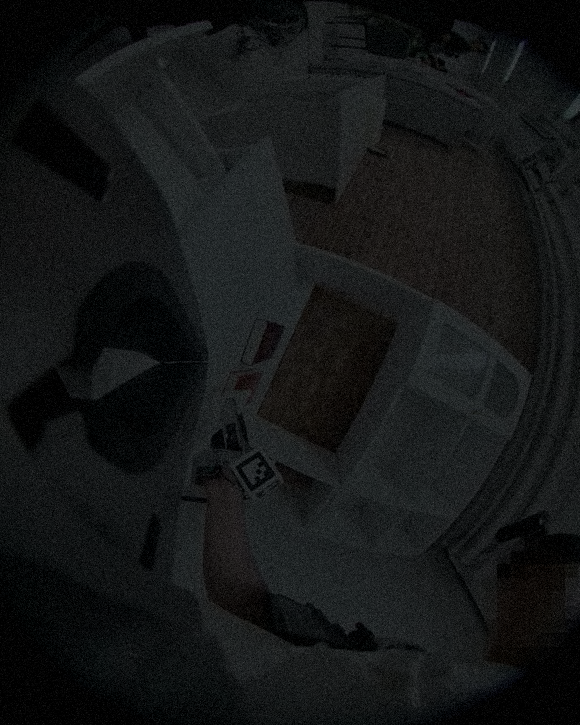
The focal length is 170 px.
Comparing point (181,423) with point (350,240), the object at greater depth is point (350,240).
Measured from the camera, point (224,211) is 22.1 centimeters away.
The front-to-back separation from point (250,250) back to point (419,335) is 12.9 centimeters.
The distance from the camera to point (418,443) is 62.4 centimeters.
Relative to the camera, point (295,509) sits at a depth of 61.1 centimeters.
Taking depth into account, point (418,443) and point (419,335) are 50.6 centimeters apart.
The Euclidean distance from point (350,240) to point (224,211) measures 82.9 centimeters.
